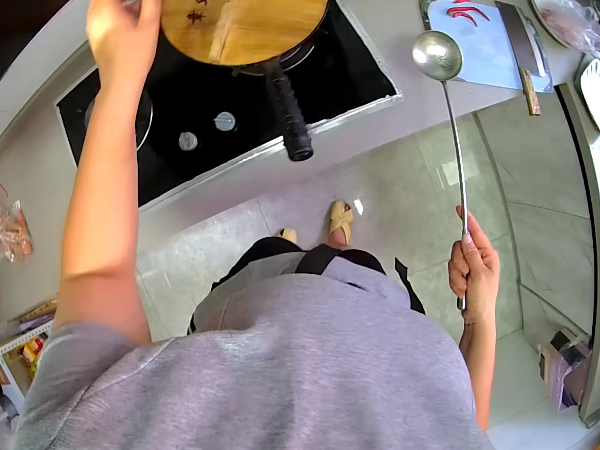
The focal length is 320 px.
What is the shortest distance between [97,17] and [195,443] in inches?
14.26

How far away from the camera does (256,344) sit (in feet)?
0.65

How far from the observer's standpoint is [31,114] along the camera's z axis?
669 millimetres

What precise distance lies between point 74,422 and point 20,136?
3.441 feet

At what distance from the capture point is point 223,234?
147.1 cm

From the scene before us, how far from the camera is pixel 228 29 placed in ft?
1.47

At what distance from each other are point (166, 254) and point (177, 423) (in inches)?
59.54

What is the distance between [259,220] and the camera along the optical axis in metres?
1.42

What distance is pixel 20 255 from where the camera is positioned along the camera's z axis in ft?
2.37

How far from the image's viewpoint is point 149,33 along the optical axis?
0.783ft

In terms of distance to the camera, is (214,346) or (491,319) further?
(491,319)

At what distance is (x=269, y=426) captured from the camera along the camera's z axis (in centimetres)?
15.5

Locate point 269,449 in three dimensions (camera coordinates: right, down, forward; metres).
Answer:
(-0.011, 0.122, 0.142)

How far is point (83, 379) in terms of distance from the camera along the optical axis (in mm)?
150

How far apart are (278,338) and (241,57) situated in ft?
1.47

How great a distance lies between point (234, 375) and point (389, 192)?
1.26 m

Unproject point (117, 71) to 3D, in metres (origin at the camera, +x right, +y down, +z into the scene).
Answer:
(-0.165, -0.155, 0.241)

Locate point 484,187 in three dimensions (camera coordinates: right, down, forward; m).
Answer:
(0.856, -0.187, 1.262)

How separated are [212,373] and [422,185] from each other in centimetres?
136.8
